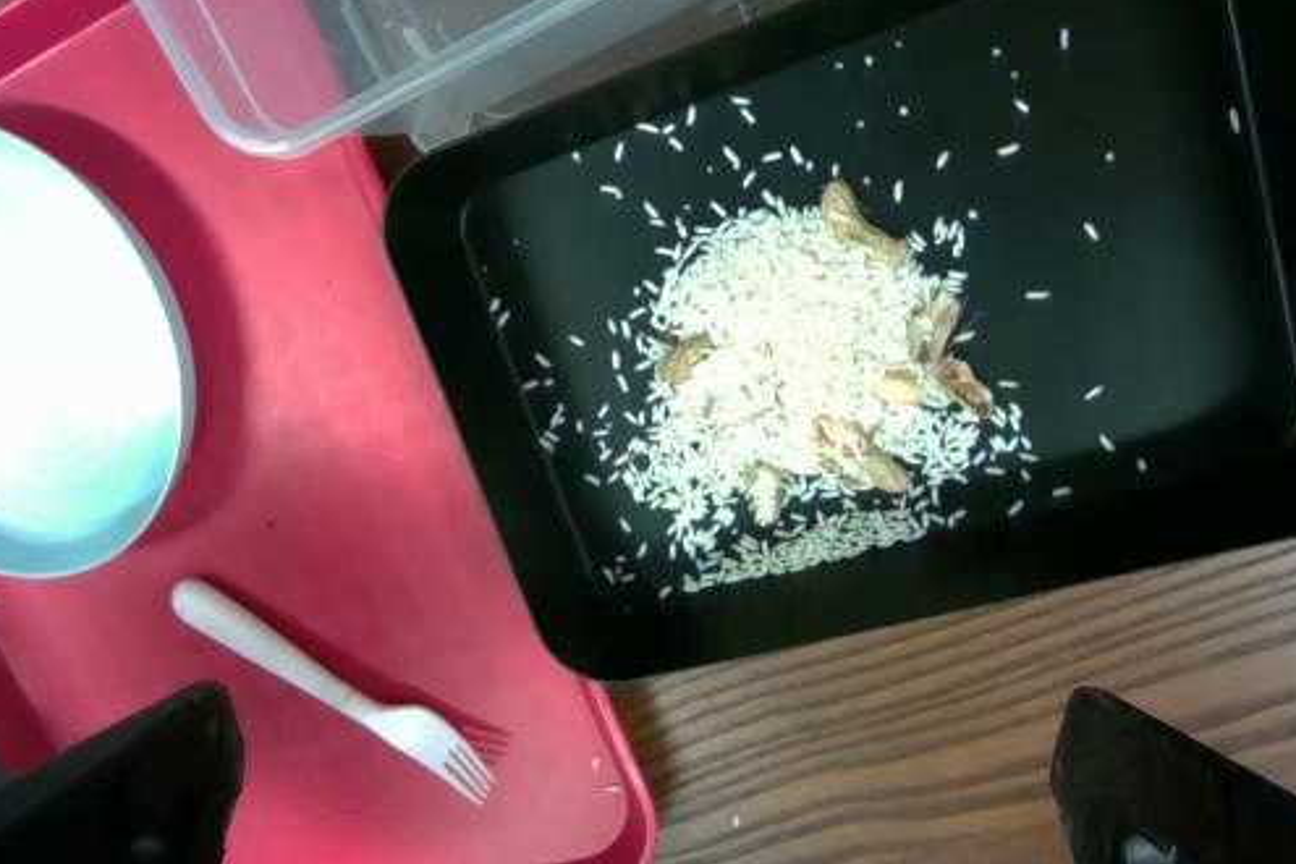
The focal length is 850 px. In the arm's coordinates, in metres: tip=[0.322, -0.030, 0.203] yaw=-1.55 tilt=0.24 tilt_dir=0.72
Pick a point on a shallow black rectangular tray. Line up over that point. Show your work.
Shallow black rectangular tray: pixel (1226, 312)
Going straight down, the gripper lands at: (743, 373)
Gap right in the picture ≈ 0.149 m
Gap up in the picture ≈ 0.025 m
Picture right, in the arm's axes = (cos(yaw), sin(yaw)) = (cos(-1.55), sin(-1.55)) = (0.021, -1.000)
Picture up, in the arm's axes = (-sin(yaw), cos(yaw)) = (1.000, 0.021)
Move = gap right × picture right + gap up × picture up = 0.149 × (0.021, -1.000) + 0.025 × (1.000, 0.021) = (0.028, -0.148) m
Target = tip + move = (0.322, -0.030) + (0.028, -0.148) = (0.350, -0.178) m
Distance to move = √(0.028² + (-0.148)²) = 0.151 m
Lined up to begin with (within 0.02 m)? 0.151 ≥ 0.02, so no
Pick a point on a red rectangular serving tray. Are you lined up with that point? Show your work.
Red rectangular serving tray: pixel (325, 517)
Going straight down, the gripper lands at: (743, 373)
Gap right in the picture ≈ -0.165 m
Gap up in the picture ≈ -0.068 m
Picture right, in the arm's axes = (cos(yaw), sin(yaw)) = (cos(-1.55), sin(-1.55)) = (0.021, -1.000)
Picture up, in the arm's axes = (-sin(yaw), cos(yaw)) = (1.000, 0.021)
Move = gap right × picture right + gap up × picture up = -0.165 × (0.021, -1.000) + (-0.068) × (1.000, 0.021) = (-0.071, 0.164) m
Target = tip + move = (0.322, -0.030) + (-0.071, 0.164) = (0.251, 0.134) m
Distance to move = √((-0.071)² + 0.164²) = 0.179 m
Lined up (within 0.02 m)? 0.179 ≥ 0.02, so no
